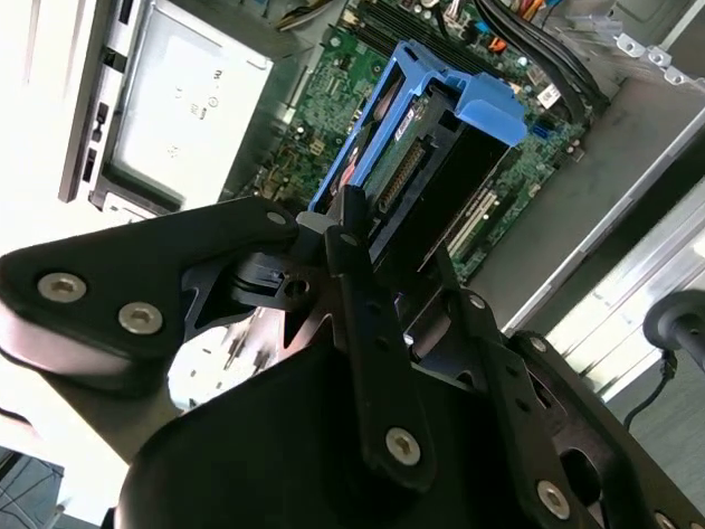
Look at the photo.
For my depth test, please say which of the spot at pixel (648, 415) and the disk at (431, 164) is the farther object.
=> The spot at pixel (648, 415).
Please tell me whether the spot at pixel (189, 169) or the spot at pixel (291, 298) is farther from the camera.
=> The spot at pixel (189, 169).
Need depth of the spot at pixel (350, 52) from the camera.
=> About 38.8 cm.
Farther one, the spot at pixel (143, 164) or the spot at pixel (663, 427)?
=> The spot at pixel (663, 427).
